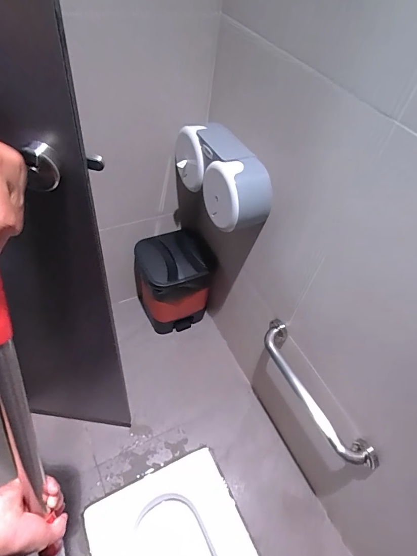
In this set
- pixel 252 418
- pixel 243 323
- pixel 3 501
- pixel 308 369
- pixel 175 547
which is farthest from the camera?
pixel 243 323

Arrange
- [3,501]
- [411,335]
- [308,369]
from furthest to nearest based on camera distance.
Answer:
1. [308,369]
2. [411,335]
3. [3,501]

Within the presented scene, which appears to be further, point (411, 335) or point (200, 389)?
point (200, 389)

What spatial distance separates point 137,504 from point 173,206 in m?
0.979

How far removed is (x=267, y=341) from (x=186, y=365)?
1.525 ft

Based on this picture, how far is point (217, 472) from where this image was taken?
43.32 inches

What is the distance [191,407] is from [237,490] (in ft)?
0.972

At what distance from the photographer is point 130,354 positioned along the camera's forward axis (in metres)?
1.342

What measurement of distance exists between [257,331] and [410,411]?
59.9 centimetres

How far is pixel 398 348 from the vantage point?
2.497ft

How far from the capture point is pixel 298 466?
1100mm

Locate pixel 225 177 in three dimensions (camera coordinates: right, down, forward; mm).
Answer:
(41, -243, 832)

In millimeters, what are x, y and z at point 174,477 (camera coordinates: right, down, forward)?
(-107, 637, 1092)

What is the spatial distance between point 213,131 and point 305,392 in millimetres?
781

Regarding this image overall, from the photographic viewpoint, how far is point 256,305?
1236 mm

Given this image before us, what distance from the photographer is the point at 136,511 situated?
3.420ft

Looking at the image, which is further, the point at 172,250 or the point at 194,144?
the point at 172,250

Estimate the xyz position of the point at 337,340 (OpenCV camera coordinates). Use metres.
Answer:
(0.322, 0.156, 0.857)

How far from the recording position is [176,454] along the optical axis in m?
1.116

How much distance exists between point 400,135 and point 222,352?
981 mm

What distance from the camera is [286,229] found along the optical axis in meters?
1.013

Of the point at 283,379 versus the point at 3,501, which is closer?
the point at 3,501

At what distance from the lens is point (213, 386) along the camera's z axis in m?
1.269
